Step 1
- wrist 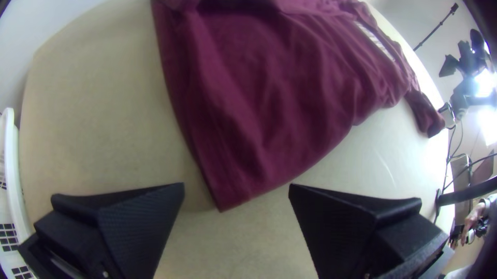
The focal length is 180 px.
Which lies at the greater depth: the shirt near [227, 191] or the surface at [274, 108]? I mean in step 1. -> the surface at [274, 108]
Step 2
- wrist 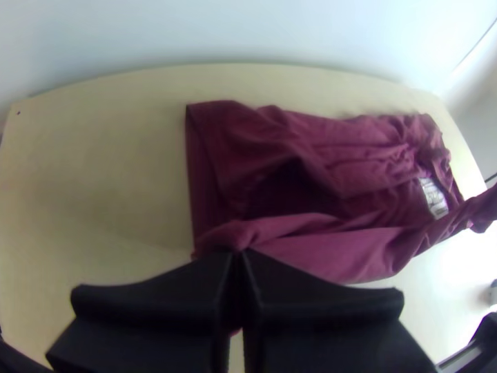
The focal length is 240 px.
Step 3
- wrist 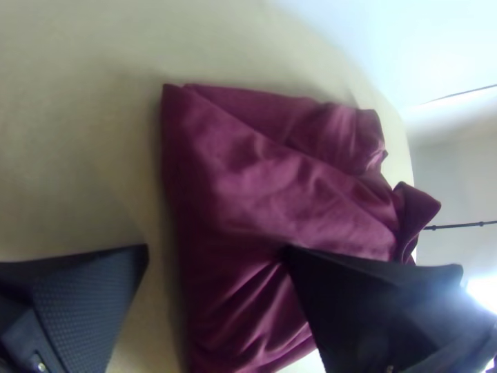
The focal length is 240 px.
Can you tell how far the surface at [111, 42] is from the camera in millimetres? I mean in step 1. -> 171 millimetres
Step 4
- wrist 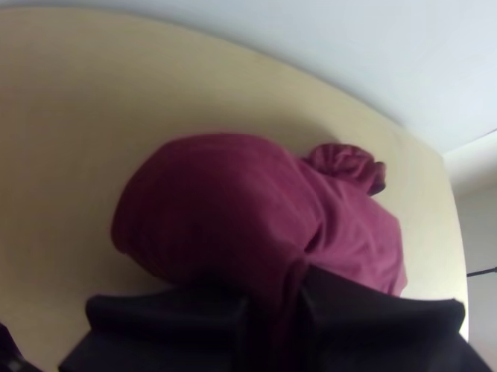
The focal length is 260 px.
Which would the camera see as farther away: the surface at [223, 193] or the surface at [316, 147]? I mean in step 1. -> the surface at [316, 147]
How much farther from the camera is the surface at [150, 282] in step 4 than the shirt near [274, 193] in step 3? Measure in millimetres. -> 43 millimetres
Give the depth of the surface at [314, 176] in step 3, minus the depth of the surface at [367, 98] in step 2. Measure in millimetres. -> -283 millimetres
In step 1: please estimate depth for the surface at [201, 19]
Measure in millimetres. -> 189 millimetres
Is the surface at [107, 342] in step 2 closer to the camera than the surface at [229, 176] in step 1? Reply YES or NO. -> YES
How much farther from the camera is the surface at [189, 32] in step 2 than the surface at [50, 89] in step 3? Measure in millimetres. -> 286 millimetres
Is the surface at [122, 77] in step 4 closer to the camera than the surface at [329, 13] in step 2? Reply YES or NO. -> YES
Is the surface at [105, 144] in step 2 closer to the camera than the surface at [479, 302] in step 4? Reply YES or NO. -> YES
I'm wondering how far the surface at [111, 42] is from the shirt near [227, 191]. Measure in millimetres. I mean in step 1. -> 244 millimetres
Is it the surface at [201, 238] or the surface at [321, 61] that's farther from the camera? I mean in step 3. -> the surface at [321, 61]
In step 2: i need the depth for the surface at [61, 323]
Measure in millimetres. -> 150 millimetres
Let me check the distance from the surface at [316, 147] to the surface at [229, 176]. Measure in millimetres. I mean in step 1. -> 85 millimetres
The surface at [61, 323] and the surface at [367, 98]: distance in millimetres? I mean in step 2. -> 612 millimetres
